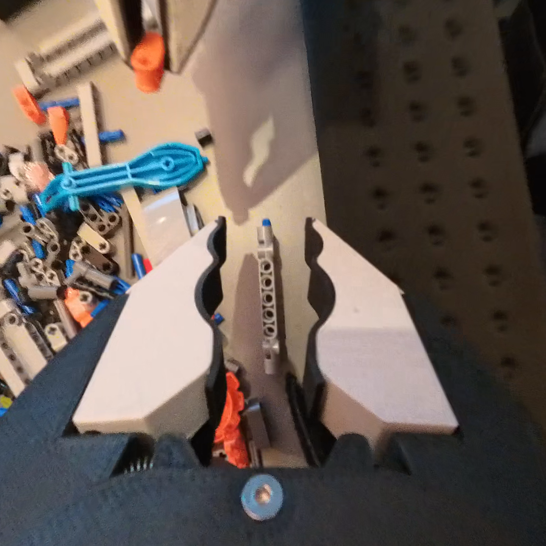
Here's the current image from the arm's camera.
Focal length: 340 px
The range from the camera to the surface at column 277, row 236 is 19 centimeters.
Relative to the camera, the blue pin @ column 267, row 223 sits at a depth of 18 centimeters.
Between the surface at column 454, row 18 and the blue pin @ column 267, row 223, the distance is 14 centimeters.
